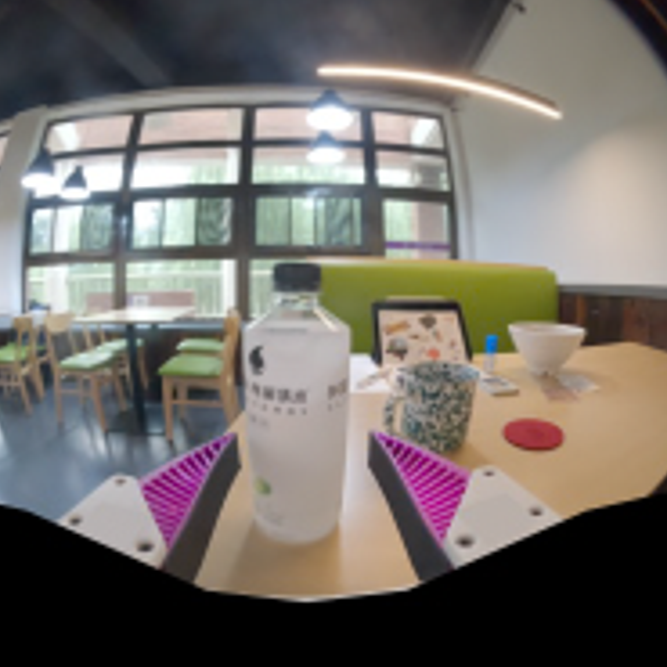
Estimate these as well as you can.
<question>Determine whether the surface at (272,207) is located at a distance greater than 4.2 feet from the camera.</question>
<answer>yes</answer>
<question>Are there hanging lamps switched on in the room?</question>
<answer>Yes</answer>
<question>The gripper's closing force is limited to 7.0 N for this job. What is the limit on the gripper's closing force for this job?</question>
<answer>The closing force is limited to 7.0 N.</answer>
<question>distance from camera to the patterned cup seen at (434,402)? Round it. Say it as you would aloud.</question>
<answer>one foot</answer>
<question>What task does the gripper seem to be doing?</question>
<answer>Grasping or placing a bottle</answer>
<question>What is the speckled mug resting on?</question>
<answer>The speckled mug is resting on the wooden table.</answer>
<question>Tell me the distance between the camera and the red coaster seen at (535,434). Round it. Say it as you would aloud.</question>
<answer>one foot</answer>
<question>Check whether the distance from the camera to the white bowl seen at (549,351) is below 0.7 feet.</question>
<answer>no</answer>
